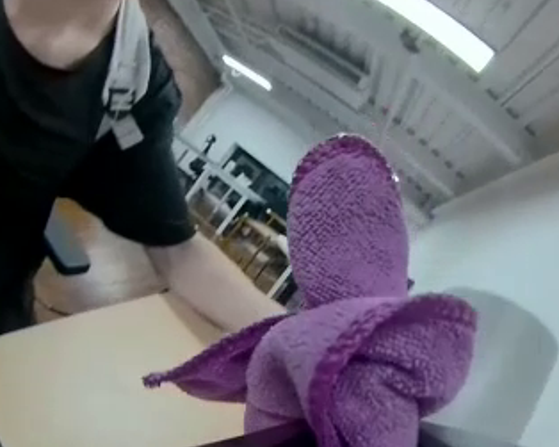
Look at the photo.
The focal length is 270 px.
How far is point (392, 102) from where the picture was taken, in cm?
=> 336.8 cm
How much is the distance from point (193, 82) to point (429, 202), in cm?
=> 516.5 cm
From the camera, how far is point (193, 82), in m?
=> 5.640 m
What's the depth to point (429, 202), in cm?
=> 419.8 cm
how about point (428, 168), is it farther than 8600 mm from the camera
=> Nope
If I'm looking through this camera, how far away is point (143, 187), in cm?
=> 38.9 cm
